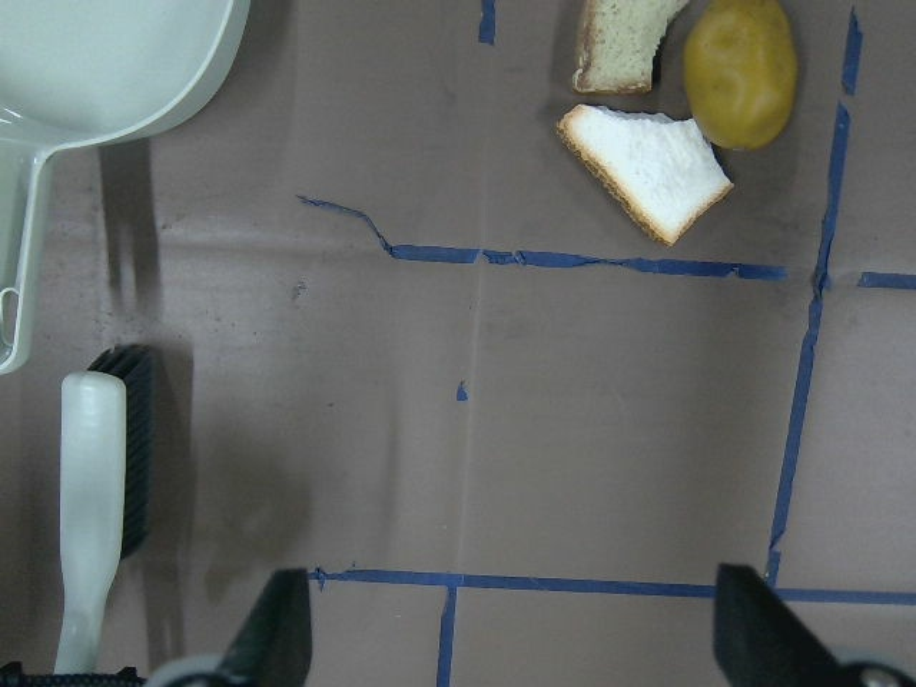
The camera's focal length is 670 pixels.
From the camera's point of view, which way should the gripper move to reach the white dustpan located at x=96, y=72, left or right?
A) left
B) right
A
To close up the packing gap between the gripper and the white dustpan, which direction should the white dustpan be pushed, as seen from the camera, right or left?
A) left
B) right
B
